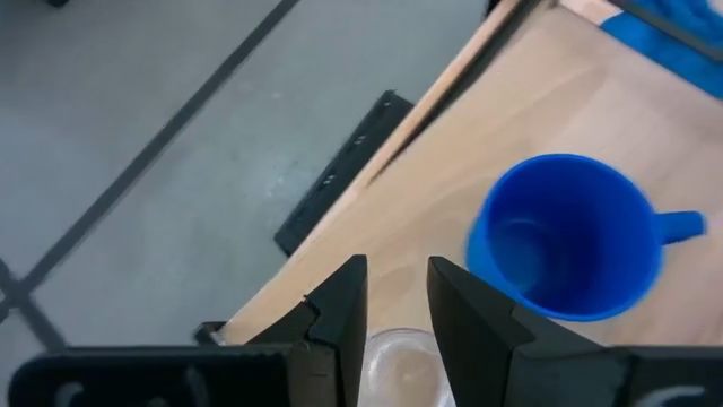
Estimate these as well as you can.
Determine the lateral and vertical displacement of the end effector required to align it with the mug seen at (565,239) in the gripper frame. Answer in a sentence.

Aligning the claw with the mug seen at (565,239) in the tool frame takes 12.8 cm right and 5.1 cm down.

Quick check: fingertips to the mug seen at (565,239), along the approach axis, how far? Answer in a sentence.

The along-axis distance from the fingertips to the mug seen at (565,239) works out to 13.2 cm.

